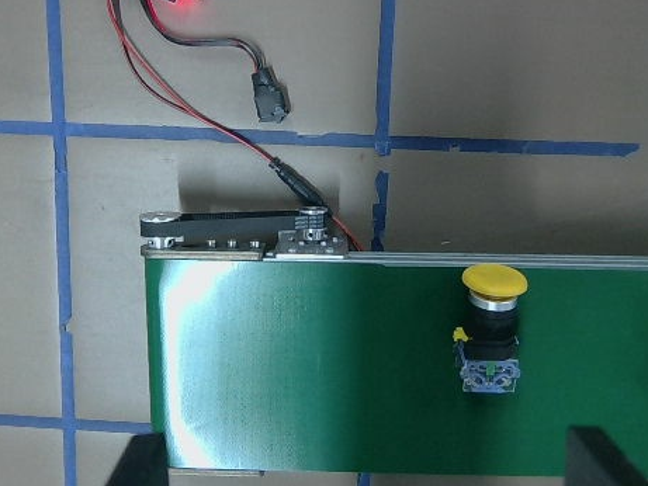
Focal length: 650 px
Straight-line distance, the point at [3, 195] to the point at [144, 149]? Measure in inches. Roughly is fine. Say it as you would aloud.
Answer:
five inches
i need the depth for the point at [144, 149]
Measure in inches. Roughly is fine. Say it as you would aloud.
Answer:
nineteen inches
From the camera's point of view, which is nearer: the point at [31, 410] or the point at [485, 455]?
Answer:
the point at [485, 455]
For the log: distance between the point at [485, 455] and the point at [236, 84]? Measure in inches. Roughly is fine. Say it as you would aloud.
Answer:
twelve inches
